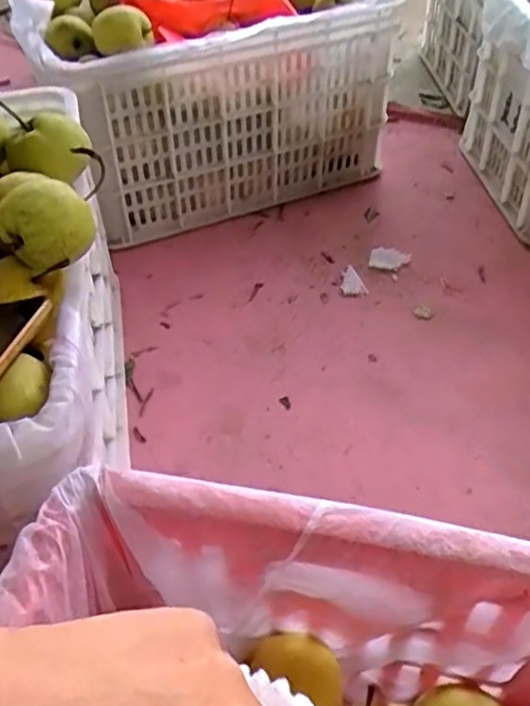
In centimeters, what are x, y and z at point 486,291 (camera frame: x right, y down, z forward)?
(30.5, -8.5, 93.3)

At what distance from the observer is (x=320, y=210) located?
3.536 ft

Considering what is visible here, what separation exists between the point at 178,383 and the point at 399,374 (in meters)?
0.274

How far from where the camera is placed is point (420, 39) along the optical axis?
57.01 inches

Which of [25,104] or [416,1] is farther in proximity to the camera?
[416,1]

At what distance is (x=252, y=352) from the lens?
2.847 ft

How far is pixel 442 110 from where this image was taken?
1277mm

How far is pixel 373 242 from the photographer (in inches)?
39.92

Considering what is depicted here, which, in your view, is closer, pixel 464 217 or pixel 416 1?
pixel 464 217

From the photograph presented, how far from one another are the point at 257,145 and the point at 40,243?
0.565 metres

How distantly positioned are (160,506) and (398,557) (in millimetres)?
134

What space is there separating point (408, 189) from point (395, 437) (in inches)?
19.79

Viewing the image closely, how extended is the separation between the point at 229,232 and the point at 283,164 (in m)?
0.138

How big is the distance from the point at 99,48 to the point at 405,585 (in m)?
0.781

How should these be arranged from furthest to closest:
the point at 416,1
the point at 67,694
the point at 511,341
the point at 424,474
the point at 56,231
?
1. the point at 416,1
2. the point at 511,341
3. the point at 424,474
4. the point at 56,231
5. the point at 67,694

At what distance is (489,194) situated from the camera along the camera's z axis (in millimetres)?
1090

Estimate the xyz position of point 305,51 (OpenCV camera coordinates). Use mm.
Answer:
(56, -422, 928)

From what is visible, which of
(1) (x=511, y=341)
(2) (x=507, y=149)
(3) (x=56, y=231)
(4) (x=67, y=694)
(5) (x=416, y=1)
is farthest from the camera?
(5) (x=416, y=1)

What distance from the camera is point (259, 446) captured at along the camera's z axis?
2.521ft

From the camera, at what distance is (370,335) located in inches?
34.74

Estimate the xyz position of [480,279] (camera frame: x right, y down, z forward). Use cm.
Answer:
(30.1, -10.3, 94.8)

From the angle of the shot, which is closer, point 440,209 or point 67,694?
point 67,694

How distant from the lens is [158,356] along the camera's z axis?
87.6 centimetres
